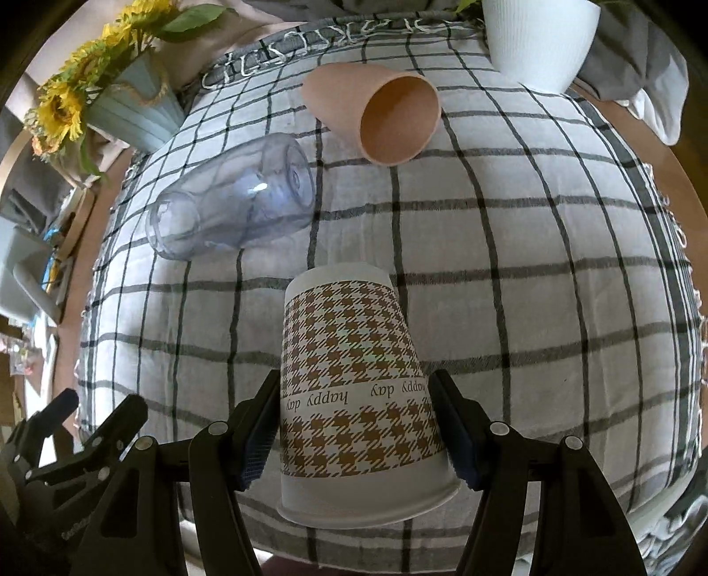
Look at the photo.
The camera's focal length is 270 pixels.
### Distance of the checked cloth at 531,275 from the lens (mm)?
143 millimeters

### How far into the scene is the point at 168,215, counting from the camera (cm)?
14.5 centimeters

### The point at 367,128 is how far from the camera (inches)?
7.0 inches

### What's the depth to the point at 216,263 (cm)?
19.3 centimeters

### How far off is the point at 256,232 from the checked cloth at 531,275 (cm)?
17.4 centimeters

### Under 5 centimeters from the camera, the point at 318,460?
no

